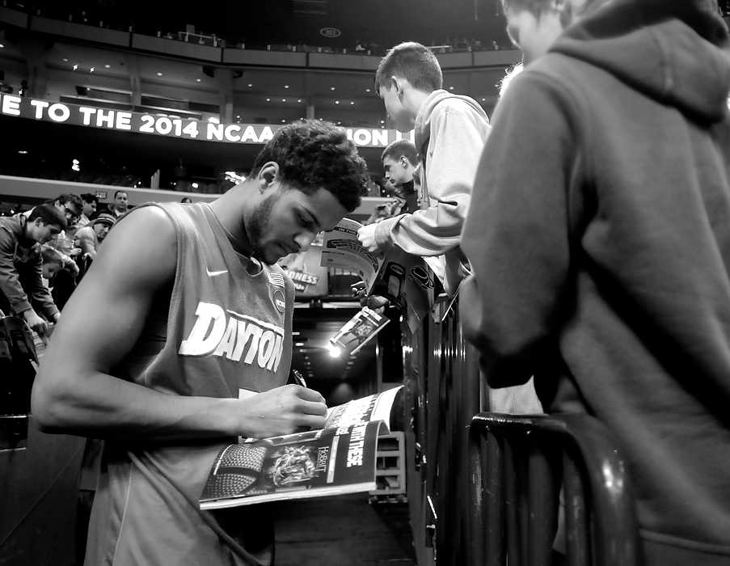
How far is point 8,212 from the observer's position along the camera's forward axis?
16.4 meters

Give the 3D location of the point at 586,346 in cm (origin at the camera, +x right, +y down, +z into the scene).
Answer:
(28, 8, 68)

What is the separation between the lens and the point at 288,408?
46.1 inches

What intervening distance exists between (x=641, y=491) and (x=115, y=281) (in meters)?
1.01

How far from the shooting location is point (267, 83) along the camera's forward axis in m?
25.8

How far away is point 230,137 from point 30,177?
8.06 metres

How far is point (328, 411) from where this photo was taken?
1354 mm

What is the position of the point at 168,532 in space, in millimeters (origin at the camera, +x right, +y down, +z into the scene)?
(-412, 523, 1121)

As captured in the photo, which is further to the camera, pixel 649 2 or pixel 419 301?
pixel 419 301

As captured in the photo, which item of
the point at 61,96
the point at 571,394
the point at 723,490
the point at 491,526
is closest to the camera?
the point at 723,490

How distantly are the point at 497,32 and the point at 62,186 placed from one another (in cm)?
2096

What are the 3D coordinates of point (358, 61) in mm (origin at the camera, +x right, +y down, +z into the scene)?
(-298, -10224, 24609)

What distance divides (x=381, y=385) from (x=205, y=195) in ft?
53.5

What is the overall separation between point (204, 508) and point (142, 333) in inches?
17.9

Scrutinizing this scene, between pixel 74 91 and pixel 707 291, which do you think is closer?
pixel 707 291

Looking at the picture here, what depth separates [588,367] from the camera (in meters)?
0.67

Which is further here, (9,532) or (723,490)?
(9,532)

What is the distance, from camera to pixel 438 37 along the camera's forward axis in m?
27.3

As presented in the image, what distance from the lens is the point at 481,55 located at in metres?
23.8

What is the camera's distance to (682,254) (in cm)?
62

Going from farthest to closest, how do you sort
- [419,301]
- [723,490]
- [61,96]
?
[61,96], [419,301], [723,490]

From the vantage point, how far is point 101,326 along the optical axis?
1102 millimetres

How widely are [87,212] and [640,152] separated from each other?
9.22 metres
